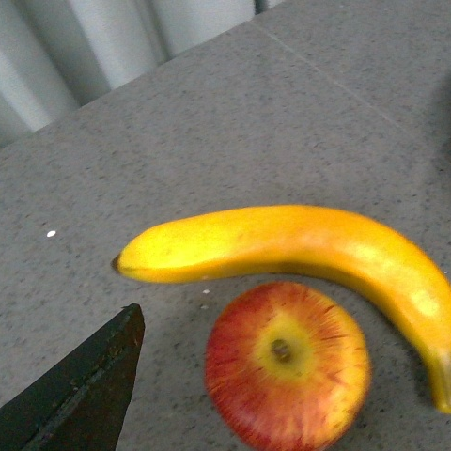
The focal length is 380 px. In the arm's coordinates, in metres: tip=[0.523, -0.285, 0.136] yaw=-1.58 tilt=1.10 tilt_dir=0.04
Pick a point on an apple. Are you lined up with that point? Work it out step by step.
Apple: at (286, 365)
Spot straight below the gripper: (292, 353)
Offset right in the picture ~ -0.003 m
Offset up in the picture ~ -0.004 m
Picture right, in the arm's axes = (cos(yaw), sin(yaw)) = (cos(-1.58), sin(-1.58)) = (-0.009, -1.000)
Picture up, in the arm's axes = (-sin(yaw), cos(yaw)) = (1.000, -0.009)
Move = offset right * picture right + offset up * picture up = -0.003 * (-0.009, -1.000) + (-0.004) * (1.000, -0.009) = (-0.004, 0.003) m
New position = tip + move = (0.523, -0.285) + (-0.004, 0.003) = (0.519, -0.282) m
Distance to move = sqrt((-0.004)**2 + 0.003**2) = 0.005 m
Lined up (within 0.02 m)? 0.005 < 0.02, so yes
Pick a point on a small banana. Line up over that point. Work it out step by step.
Small banana: at (307, 247)
Spot straight below the gripper: (292, 353)
Offset right in the picture ~ 0.009 m
Offset up in the picture ~ 0.060 m
Picture right, in the arm's axes = (cos(yaw), sin(yaw)) = (cos(-1.58), sin(-1.58)) = (-0.009, -1.000)
Picture up, in the arm's axes = (-sin(yaw), cos(yaw)) = (1.000, -0.009)
Move = offset right * picture right + offset up * picture up = 0.009 * (-0.009, -1.000) + 0.060 * (1.000, -0.009) = (0.060, -0.010) m
New position = tip + move = (0.523, -0.285) + (0.060, -0.010) = (0.583, -0.295) m
Distance to move = sqrt(0.060**2 + (-0.010)**2) = 0.061 m
Lined up before moving (within 0.02 m)? 0.061 >= 0.02, so no
